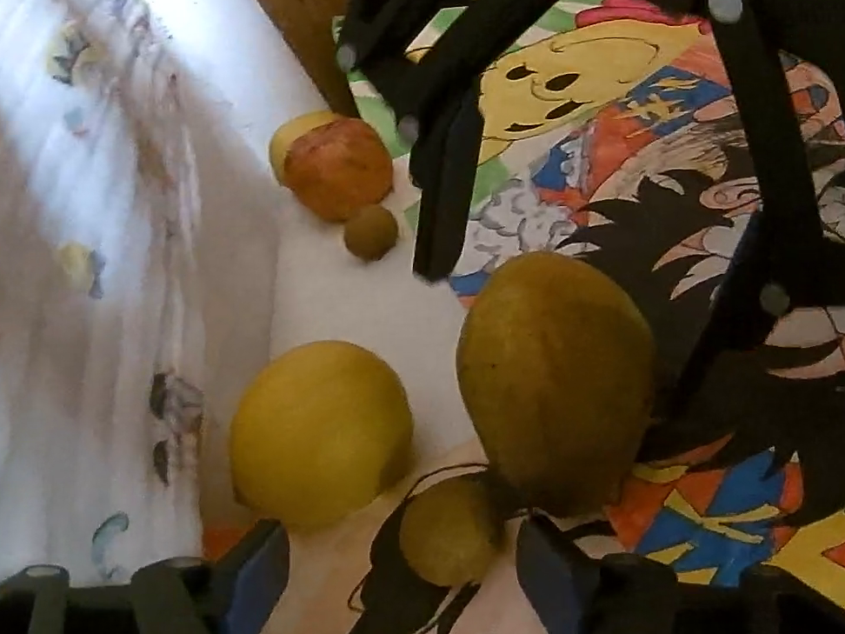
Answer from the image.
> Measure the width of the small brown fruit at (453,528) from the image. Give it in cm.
2.7
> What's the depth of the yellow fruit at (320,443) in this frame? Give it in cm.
18.6
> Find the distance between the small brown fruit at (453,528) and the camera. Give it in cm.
16.2
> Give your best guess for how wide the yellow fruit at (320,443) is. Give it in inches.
2.4
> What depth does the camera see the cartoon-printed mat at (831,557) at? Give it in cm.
11.7
